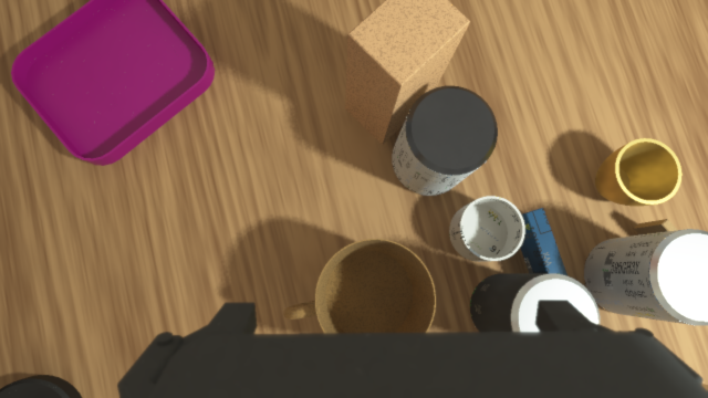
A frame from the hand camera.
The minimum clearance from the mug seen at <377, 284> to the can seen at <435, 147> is 2.4 inches.
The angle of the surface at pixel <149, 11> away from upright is 90°.
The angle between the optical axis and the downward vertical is 9°.
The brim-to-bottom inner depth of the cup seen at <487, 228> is 1.6 inches.
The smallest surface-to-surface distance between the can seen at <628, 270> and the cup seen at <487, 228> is 3.1 inches.
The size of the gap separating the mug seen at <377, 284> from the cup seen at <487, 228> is 1.9 inches.
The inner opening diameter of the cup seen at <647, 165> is 2.1 inches.
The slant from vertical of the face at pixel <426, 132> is 90°.
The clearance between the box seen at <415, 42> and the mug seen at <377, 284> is 4.0 inches.
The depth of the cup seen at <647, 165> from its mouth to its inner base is 2.2 inches.
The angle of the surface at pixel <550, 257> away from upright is 90°.
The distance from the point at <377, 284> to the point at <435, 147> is 6.2 inches.
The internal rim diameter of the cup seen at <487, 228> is 2.1 inches.
